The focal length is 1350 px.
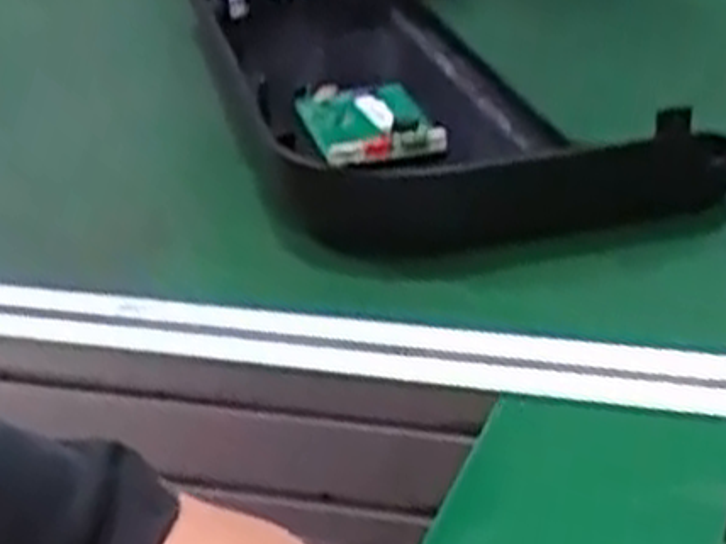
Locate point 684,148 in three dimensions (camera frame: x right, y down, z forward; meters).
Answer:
(0.141, -0.055, 0.589)

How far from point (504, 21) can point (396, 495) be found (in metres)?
0.55

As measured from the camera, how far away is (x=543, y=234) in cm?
60.0

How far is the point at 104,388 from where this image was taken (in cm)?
57.1

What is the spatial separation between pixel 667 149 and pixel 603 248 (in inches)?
2.07

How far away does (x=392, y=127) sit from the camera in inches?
28.39

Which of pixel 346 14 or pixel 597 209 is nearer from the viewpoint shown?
pixel 597 209

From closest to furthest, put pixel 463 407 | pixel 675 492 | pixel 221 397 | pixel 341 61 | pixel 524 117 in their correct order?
pixel 675 492 < pixel 463 407 < pixel 221 397 < pixel 524 117 < pixel 341 61

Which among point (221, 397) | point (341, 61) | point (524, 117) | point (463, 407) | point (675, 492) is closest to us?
point (675, 492)

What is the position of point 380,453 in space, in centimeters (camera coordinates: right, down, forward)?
(0.7, 7.0, 52.2)

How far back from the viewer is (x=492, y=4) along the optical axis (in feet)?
3.36

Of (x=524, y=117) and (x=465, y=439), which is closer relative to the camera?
(x=465, y=439)

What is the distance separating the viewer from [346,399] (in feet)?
1.70

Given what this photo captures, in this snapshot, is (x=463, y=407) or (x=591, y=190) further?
(x=591, y=190)

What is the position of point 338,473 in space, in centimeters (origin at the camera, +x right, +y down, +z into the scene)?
(-1.0, 8.0, 54.0)

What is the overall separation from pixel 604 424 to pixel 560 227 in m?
0.16

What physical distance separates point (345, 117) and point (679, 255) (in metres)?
0.23

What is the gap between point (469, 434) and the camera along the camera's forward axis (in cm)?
49.3

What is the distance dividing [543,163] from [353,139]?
0.483ft

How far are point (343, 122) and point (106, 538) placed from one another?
447mm

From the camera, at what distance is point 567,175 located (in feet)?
1.95

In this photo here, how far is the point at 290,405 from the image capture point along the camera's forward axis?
53.4cm

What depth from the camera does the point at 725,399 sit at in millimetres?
476
